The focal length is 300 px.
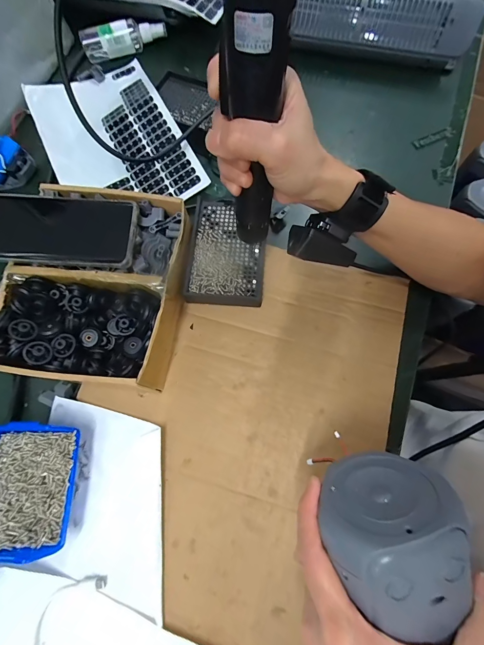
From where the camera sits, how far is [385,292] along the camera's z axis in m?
0.352

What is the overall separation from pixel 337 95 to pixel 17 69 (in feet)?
1.559

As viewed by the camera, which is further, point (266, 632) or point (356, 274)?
point (356, 274)

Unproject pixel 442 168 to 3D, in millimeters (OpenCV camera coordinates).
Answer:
(268, -206, 404)

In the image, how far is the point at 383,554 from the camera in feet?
0.514

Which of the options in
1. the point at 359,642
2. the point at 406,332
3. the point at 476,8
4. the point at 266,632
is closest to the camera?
the point at 359,642

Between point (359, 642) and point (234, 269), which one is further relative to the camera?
point (234, 269)

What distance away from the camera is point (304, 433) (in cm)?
31.2

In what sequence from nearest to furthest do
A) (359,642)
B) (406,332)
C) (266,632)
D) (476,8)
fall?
(359,642) → (266,632) → (406,332) → (476,8)

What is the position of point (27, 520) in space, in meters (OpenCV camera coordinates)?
(-0.192, 0.178, 0.271)

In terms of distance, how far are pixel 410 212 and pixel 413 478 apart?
0.722 feet

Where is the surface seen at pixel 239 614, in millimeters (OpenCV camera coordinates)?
(-2, 259, 268)

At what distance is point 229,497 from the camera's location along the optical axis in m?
0.297

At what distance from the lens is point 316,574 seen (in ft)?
0.569

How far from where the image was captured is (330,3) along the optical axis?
1.409 ft

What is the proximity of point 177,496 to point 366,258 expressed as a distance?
0.335 meters

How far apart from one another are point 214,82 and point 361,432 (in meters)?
0.322

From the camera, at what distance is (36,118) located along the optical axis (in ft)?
1.434

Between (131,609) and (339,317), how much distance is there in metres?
0.344

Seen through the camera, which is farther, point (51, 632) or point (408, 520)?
point (51, 632)

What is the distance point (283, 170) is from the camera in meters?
0.215

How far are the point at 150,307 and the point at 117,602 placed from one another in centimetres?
27.0

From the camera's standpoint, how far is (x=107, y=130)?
43.6 centimetres
